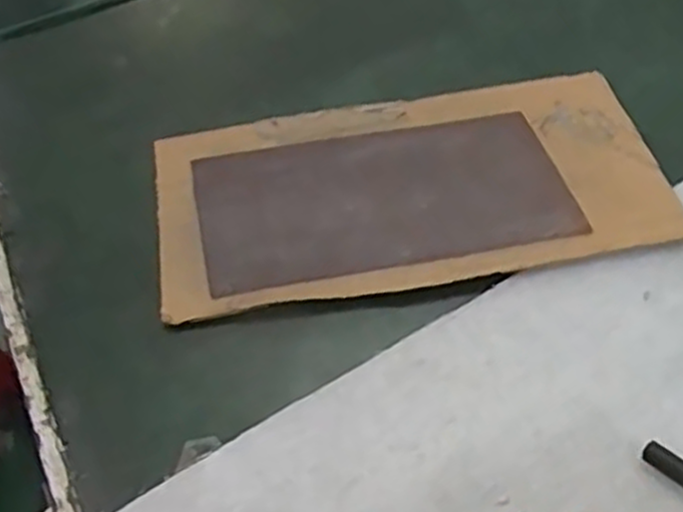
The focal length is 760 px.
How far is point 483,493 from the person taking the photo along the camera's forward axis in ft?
1.076

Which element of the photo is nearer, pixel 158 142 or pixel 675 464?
pixel 675 464

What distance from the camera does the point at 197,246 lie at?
1.328 feet

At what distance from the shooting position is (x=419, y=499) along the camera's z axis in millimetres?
328

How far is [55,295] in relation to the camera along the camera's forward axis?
1.316ft

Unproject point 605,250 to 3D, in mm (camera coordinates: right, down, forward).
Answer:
(137, -3, 391)

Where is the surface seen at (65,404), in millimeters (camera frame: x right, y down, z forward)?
(-129, 69, 367)

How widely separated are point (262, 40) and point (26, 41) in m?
0.158

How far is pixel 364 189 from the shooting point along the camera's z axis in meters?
0.421

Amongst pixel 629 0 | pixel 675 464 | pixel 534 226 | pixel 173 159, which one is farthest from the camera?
pixel 629 0

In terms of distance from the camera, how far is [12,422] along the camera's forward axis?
1.162 meters

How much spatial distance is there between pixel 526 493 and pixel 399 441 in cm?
5.8

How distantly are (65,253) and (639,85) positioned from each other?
1.170 ft

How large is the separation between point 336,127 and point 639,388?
22.1 centimetres

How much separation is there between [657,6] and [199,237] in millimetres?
353

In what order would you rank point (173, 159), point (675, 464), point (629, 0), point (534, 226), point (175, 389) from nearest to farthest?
point (675, 464) → point (175, 389) → point (534, 226) → point (173, 159) → point (629, 0)

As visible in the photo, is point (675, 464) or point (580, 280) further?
point (580, 280)

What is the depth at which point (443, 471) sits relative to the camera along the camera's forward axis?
33.5 cm

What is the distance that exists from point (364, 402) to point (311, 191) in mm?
121

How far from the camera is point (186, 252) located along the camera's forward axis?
404 millimetres

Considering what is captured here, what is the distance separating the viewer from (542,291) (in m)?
0.385

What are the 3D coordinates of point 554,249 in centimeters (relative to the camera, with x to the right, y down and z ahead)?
(11.1, -0.3, 39.3)
